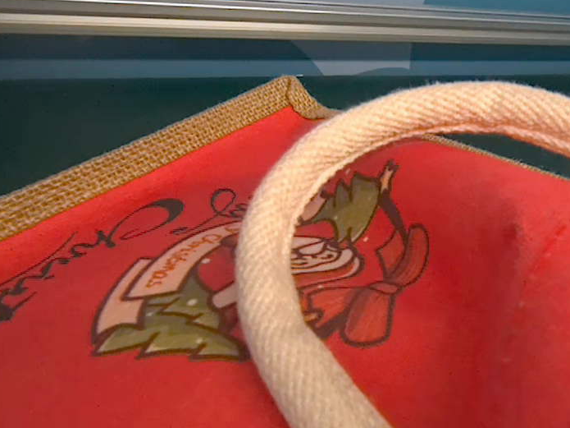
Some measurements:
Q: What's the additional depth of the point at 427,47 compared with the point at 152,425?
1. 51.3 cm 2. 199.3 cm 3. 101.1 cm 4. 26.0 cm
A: 1.
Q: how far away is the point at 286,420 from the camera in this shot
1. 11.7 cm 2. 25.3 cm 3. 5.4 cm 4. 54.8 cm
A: 1.
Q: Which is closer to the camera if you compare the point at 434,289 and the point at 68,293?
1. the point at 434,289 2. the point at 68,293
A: 1.
